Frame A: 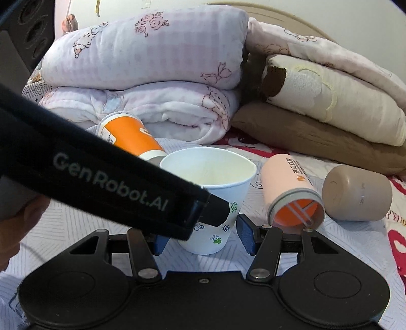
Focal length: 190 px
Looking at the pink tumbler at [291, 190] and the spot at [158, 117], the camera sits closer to the pink tumbler at [291, 190].
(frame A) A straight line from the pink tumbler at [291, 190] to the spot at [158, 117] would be 31.6 centimeters long.
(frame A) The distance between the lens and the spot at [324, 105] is 36.8 centimeters.
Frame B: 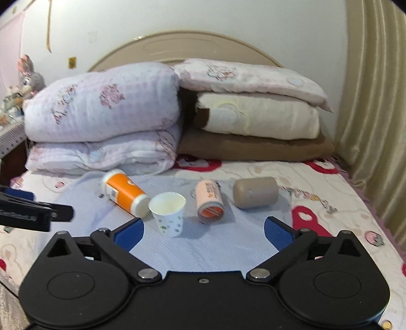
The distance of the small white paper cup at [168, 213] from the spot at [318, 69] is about 121.7 centimeters.
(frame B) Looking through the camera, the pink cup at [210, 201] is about 40.8 centimeters away.
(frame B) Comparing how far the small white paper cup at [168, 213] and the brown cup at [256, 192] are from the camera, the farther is the brown cup.
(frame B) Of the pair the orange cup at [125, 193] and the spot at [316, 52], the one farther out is the spot at [316, 52].
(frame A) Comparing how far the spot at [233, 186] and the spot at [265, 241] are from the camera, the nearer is the spot at [265, 241].
